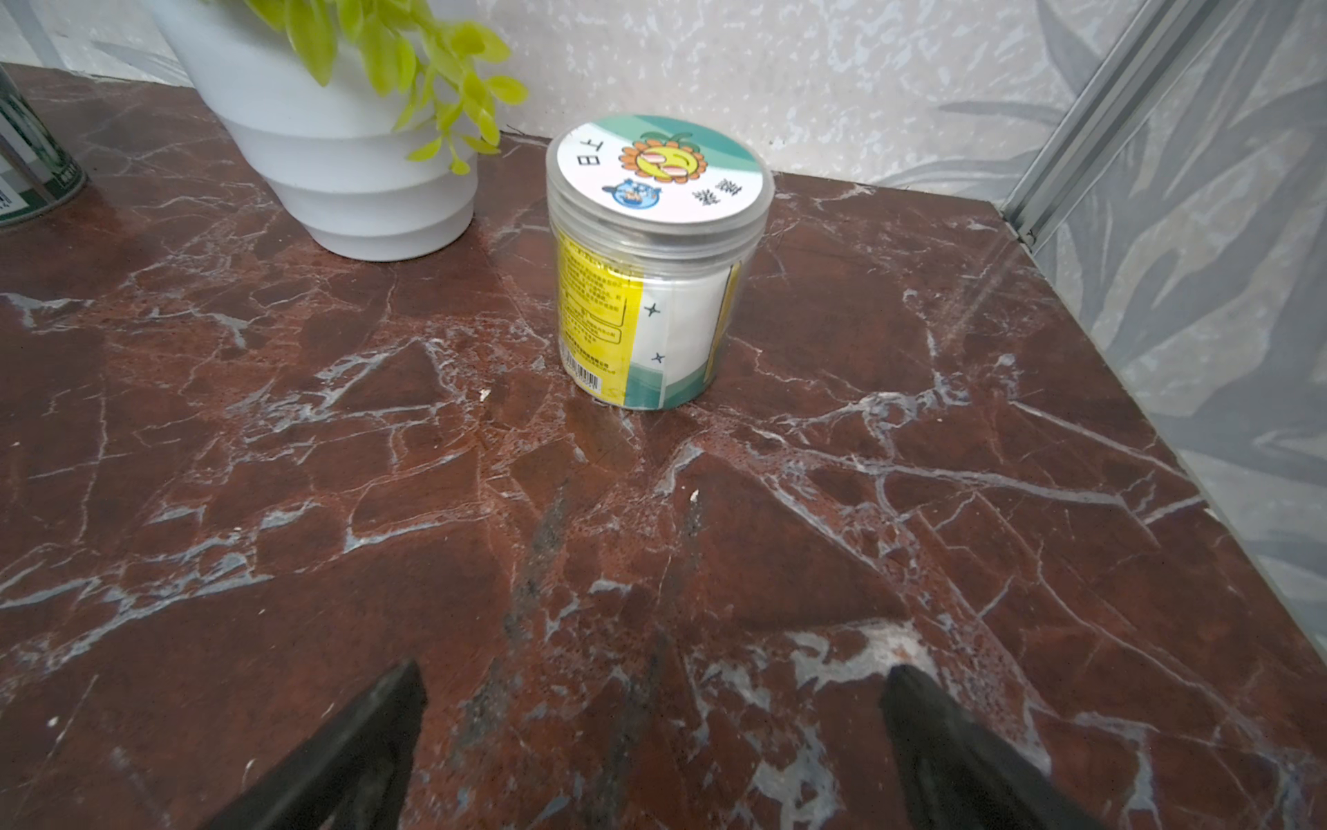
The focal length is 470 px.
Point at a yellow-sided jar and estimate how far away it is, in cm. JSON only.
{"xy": [661, 194], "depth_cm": 15.7}
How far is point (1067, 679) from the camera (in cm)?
16.7
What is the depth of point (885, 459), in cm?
21.5
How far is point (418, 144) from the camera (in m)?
0.210
